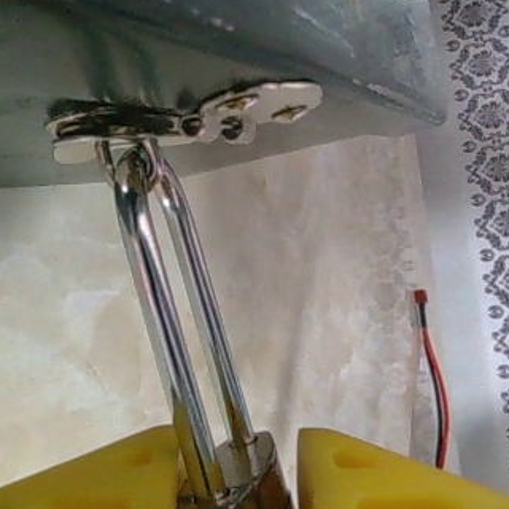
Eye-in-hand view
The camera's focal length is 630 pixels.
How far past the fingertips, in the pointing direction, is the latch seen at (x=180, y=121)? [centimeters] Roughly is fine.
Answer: 1 centimetre
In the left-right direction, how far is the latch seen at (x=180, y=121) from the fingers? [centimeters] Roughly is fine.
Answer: left 1 centimetre
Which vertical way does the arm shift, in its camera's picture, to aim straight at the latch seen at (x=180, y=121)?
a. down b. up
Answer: b
